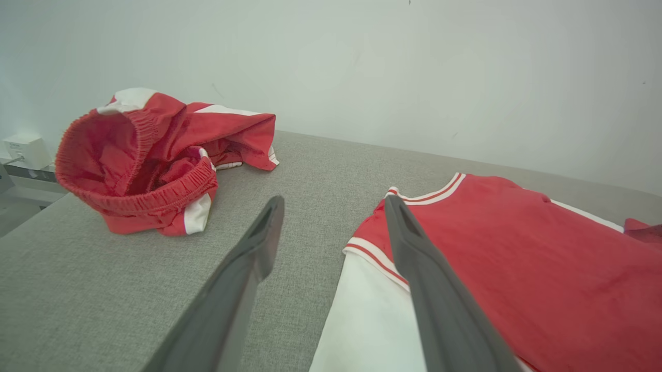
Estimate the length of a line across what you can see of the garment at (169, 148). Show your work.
Actual span ≈ 12.2 cm
Opposite edges: (153, 228), (179, 101)
Span in pixels = √((179 − 153)² + (228 − 101)²) = 130 px
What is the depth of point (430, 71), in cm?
52.3
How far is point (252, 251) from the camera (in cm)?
8.0
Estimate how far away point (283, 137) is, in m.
0.423
